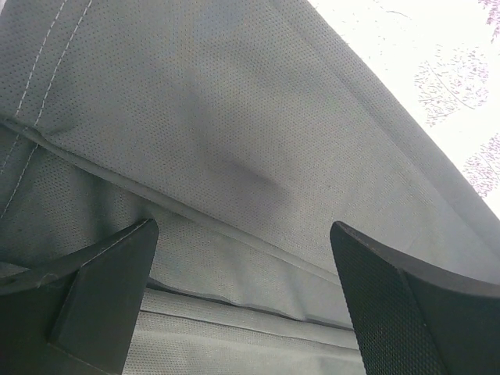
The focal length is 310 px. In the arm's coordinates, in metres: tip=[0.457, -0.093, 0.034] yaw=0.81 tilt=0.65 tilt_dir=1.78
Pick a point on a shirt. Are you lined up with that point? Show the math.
Shirt: pixel (234, 156)
Going straight down, the gripper lands at: (227, 212)
Gap right in the image ≈ 0.004 m
Gap up in the image ≈ 0.031 m
Image right, in the arm's axes = (cos(yaw), sin(yaw)) = (cos(0.81), sin(0.81)) = (0.689, 0.724)
Image up, in the arm's axes = (-sin(yaw), cos(yaw)) = (-0.724, 0.689)
Move = gap right * image right + gap up * image up = 0.004 * (0.689, 0.724) + 0.031 * (-0.724, 0.689) = (-0.020, 0.024) m
Target = tip + move = (0.457, -0.093) + (-0.020, 0.024) = (0.437, -0.069) m
Length of the move = sqrt((-0.020)^2 + 0.024^2) = 0.031 m
Lined up (within 0.02 m)? 0.031 >= 0.02, so no
